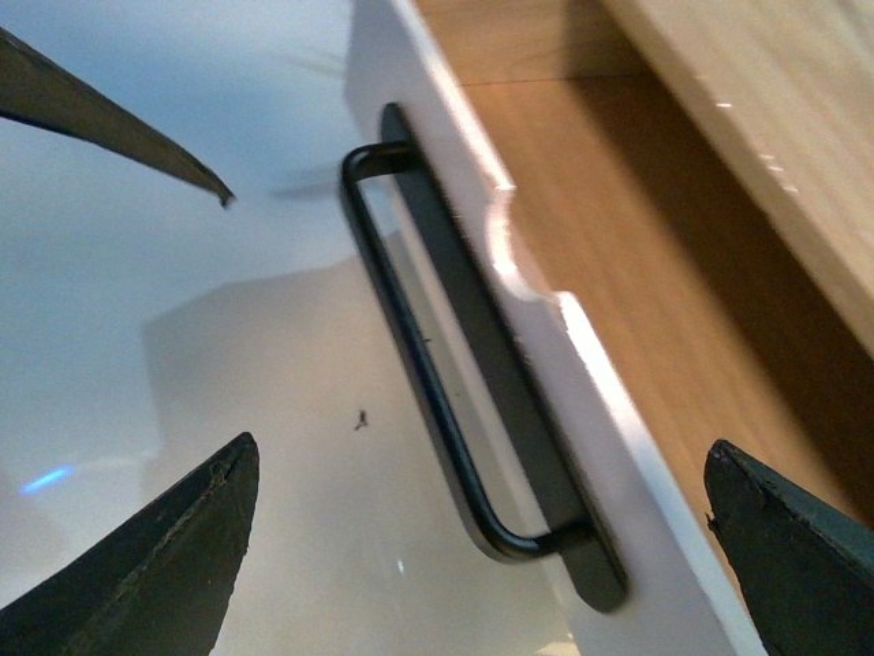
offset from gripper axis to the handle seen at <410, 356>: left by 1.7 centimeters, down by 2.2 centimeters
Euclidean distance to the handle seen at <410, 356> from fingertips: 7.5 centimeters
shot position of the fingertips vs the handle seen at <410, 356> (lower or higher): lower
